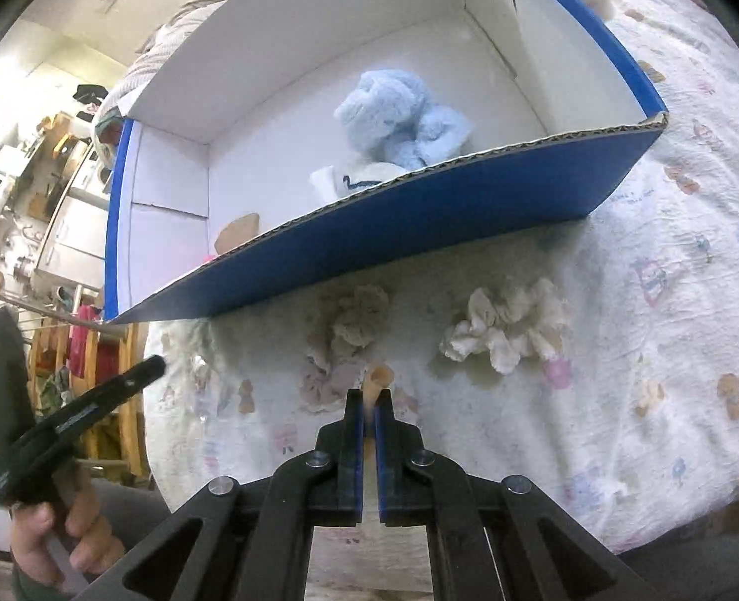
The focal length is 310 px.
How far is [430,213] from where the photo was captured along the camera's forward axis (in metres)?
0.10

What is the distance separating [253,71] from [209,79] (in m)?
0.04

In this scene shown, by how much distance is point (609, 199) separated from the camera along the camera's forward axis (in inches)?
5.19

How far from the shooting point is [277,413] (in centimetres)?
20.4

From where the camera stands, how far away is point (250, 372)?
228 mm

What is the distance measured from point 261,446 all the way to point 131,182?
267 millimetres

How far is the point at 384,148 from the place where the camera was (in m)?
0.17

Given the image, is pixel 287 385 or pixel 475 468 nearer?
pixel 475 468

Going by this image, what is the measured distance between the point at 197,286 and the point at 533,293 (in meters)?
0.16

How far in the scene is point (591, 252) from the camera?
133 millimetres

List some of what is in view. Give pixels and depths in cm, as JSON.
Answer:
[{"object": "blue plush", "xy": [396, 110], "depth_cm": 14.3}, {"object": "box", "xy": [421, 215], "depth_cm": 10.5}]

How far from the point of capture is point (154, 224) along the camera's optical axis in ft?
0.77

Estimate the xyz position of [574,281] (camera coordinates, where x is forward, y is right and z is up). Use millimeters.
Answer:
(135, 107, 12)

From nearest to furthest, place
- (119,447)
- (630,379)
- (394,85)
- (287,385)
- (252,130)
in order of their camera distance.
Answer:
(630,379)
(394,85)
(287,385)
(252,130)
(119,447)

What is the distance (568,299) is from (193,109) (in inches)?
14.50

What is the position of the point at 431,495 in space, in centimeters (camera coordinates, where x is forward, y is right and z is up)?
(6.2, 1.5, -4.6)

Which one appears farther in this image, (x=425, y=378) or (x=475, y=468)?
(x=425, y=378)

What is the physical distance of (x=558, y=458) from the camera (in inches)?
4.50
